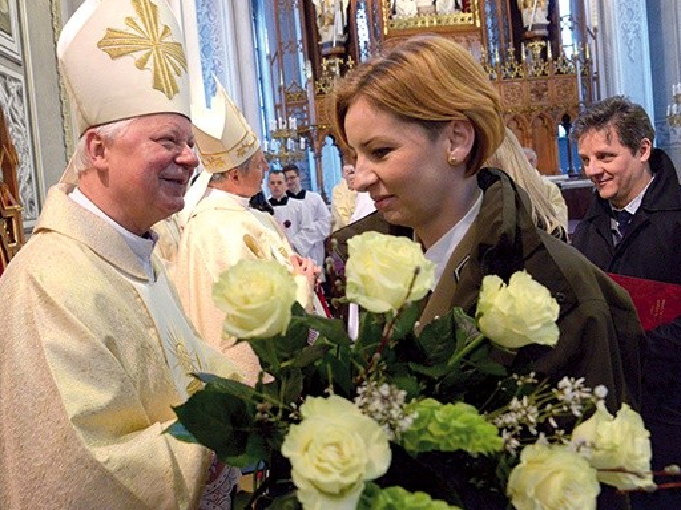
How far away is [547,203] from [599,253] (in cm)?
26

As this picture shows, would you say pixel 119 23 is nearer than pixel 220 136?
Yes

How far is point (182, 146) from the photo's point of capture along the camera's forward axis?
2184 millimetres

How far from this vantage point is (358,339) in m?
1.13

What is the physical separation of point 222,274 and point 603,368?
0.80 meters

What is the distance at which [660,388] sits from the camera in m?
2.67

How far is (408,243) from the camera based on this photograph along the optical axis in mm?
1049

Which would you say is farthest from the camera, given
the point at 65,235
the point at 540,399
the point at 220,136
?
the point at 220,136

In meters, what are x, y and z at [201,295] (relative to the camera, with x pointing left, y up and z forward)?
(0.64, -0.19, 4.22)

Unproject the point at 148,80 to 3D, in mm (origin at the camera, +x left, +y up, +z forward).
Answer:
(476, 434, 2273)

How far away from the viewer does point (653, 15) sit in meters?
15.6

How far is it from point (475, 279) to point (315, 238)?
7.57 metres

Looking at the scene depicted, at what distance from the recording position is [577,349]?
1571mm

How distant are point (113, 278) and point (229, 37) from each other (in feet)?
37.5

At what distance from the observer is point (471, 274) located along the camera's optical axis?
1620 mm

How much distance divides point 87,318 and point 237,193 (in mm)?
2754

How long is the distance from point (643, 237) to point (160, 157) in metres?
1.53

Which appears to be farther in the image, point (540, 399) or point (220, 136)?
point (220, 136)

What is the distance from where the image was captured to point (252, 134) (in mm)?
4664

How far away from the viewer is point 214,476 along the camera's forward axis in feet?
6.47

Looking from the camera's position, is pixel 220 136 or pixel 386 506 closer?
pixel 386 506

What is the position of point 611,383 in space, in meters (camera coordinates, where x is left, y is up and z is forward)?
(-0.45, -0.22, 1.56)

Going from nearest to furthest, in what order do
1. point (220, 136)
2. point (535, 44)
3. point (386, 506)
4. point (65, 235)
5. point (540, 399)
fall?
1. point (386, 506)
2. point (540, 399)
3. point (65, 235)
4. point (220, 136)
5. point (535, 44)
